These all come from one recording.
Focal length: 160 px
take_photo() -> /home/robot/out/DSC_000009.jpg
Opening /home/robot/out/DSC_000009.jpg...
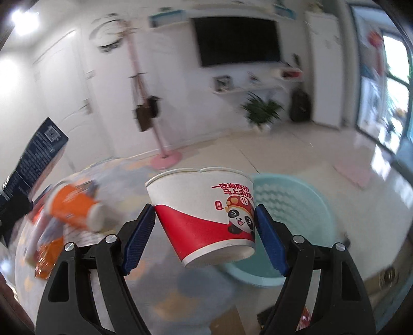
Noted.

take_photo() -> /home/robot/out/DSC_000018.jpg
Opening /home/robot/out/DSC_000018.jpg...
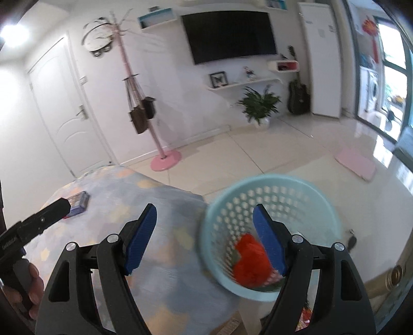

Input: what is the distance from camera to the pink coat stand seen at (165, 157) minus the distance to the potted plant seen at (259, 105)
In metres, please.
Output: Subtracting the depth of the potted plant seen at (259, 105) from that of the pink coat stand seen at (165, 157) gives 0.23 metres.
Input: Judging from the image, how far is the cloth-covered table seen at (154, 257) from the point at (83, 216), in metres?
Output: A straight line from the cloth-covered table seen at (154, 257) to the point at (83, 216) would be 0.22 metres long.
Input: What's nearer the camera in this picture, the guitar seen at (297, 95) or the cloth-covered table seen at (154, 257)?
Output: The nearer to the camera, of the guitar seen at (297, 95) and the cloth-covered table seen at (154, 257), is the cloth-covered table.
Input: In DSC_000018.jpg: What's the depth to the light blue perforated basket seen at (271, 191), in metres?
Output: The distance between the lens and the light blue perforated basket seen at (271, 191) is 0.35 metres.
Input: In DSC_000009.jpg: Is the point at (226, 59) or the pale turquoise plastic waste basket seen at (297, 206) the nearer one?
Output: Between the point at (226, 59) and the pale turquoise plastic waste basket seen at (297, 206), the one more in the foreground is the pale turquoise plastic waste basket seen at (297, 206).
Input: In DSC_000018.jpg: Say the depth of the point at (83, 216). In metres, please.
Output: Looking through the camera, the point at (83, 216) is about 0.26 metres away.
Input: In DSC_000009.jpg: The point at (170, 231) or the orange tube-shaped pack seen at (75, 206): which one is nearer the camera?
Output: Measured from the camera, the closer of the point at (170, 231) and the orange tube-shaped pack seen at (75, 206) is the point at (170, 231).
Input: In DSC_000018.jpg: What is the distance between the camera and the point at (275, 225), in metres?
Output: In camera coordinates, the point at (275, 225) has a depth of 0.09 metres.
